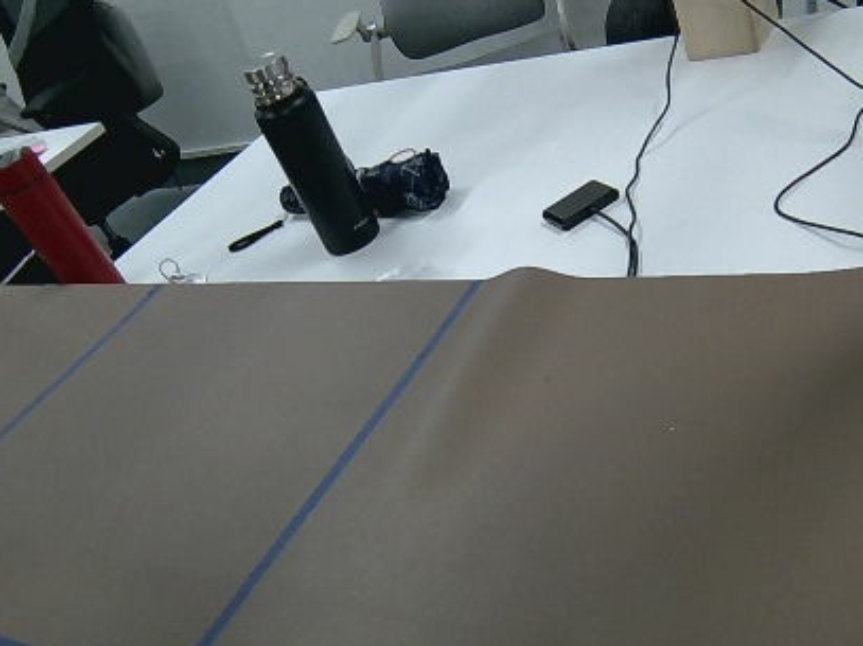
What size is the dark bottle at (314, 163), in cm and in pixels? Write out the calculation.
True size ≈ 22.7 cm
Opposite edges: (263, 63), (359, 249)
Apparent size = √((359 − 263)² + (249 − 63)²) = 209 px
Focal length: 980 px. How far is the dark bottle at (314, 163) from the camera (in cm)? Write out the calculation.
Distance = focal length × true size ÷ apparent size = 980 × 22.7 ÷ 209 = 106.4 cm
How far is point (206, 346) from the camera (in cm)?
86.7
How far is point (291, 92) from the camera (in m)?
1.046
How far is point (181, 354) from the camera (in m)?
0.874
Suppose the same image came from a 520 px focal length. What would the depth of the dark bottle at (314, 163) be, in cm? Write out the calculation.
Distance = focal length × true size ÷ apparent size = 520 × 22.7 ÷ 209 = 56.5 cm
